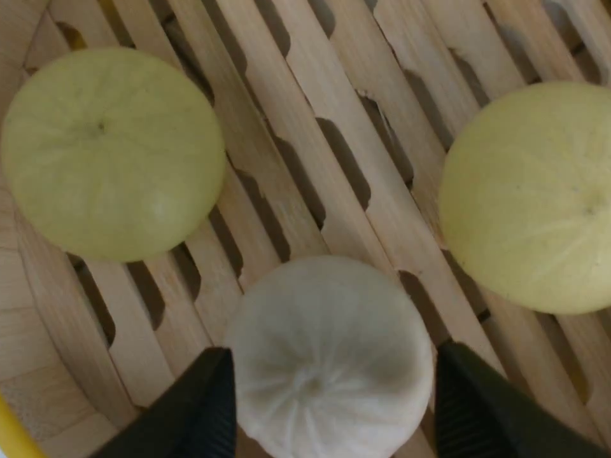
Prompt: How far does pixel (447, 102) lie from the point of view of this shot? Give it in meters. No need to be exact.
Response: Around 0.16 m.

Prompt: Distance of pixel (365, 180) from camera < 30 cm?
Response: yes

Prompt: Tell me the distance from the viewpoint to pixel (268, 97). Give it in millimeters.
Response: Depth: 168 mm.

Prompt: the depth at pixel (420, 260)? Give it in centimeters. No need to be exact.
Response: Somewhere near 16 cm.

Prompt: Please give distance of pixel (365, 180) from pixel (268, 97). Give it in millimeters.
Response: Best guess: 37 mm.

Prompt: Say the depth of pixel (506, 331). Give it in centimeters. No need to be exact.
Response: Depth: 15 cm.

